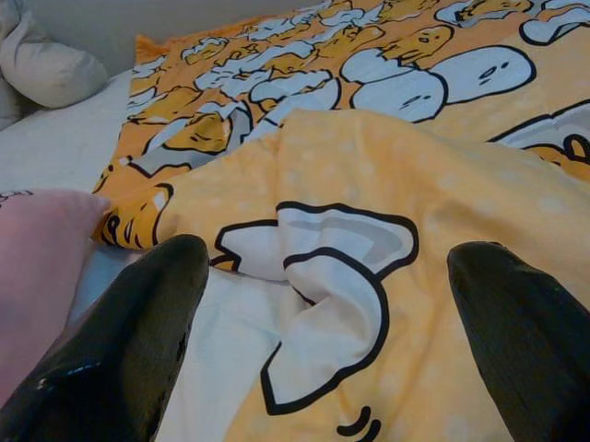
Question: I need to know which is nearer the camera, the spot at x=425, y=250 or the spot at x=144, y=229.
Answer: The spot at x=425, y=250.

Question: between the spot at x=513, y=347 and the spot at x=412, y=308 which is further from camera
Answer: The spot at x=412, y=308.

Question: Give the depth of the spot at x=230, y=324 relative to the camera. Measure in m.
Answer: 0.278 m.

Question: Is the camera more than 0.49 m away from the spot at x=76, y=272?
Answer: No.

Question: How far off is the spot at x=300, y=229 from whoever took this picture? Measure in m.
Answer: 0.276 m.

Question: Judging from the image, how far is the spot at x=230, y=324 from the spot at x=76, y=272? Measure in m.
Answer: 0.162 m.

